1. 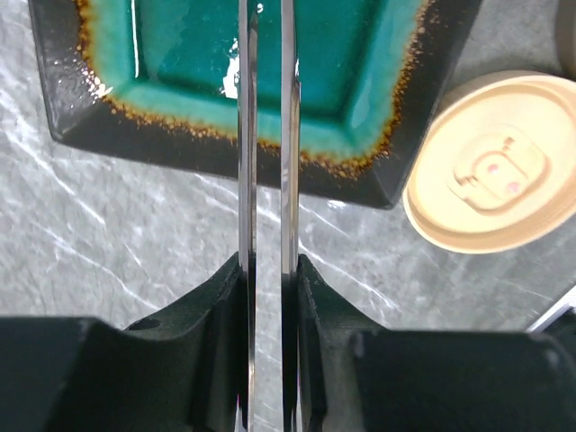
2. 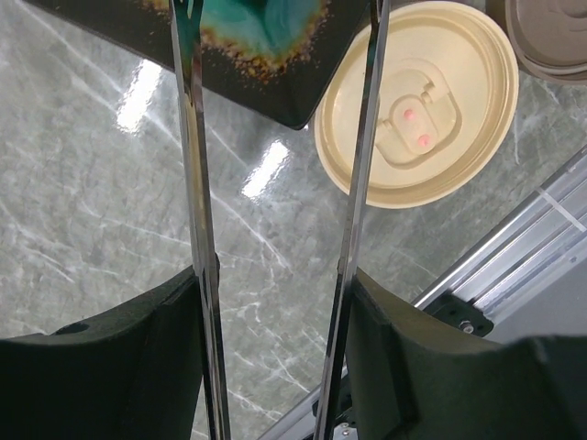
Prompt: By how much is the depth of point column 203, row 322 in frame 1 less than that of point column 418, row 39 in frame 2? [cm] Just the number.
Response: 11.2

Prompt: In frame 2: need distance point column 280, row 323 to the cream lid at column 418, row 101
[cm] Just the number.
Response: 20.9

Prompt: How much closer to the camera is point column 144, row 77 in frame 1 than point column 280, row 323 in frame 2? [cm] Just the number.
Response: 12.0

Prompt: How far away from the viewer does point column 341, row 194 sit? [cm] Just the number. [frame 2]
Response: 24.8

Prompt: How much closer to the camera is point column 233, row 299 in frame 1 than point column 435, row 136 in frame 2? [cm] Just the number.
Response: 11.9

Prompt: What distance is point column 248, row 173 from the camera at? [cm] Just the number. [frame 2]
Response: 23.3

